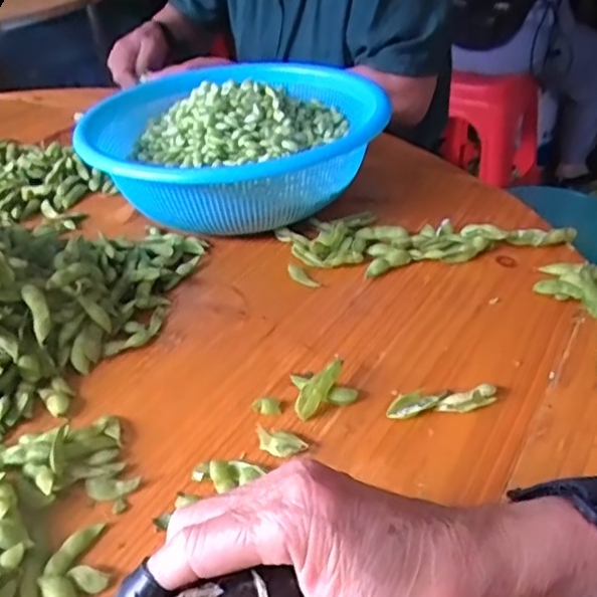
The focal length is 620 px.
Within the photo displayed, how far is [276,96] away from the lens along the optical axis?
60.6 centimetres

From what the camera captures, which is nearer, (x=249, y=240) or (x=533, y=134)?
(x=249, y=240)

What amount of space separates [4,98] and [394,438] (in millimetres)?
865

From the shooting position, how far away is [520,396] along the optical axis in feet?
1.280

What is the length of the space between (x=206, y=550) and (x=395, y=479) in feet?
0.517

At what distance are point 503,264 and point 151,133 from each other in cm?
36.5

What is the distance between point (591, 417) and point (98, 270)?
1.188 feet

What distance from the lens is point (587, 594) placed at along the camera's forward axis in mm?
237

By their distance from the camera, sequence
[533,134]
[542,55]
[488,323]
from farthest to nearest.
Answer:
[533,134] → [542,55] → [488,323]

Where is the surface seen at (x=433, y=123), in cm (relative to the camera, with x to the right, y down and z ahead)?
(19.0, -24.7, 87.4)

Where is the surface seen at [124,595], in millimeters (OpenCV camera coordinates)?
(-62, 106, 222)

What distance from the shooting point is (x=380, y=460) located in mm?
356

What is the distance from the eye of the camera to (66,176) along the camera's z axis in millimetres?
670

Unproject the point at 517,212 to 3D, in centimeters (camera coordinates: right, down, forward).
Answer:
(21.1, -8.3, 60.0)

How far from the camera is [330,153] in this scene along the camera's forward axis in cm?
49.1

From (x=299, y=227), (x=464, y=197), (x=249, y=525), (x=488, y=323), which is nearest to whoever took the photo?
(x=249, y=525)

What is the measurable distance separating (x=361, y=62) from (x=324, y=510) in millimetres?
684

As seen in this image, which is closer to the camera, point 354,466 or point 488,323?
point 354,466

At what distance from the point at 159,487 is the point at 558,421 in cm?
23.5

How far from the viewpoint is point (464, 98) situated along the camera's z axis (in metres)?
1.773

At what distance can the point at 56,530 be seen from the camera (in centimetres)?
33.4

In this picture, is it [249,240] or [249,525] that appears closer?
[249,525]

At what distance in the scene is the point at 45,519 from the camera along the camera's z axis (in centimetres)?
34.0
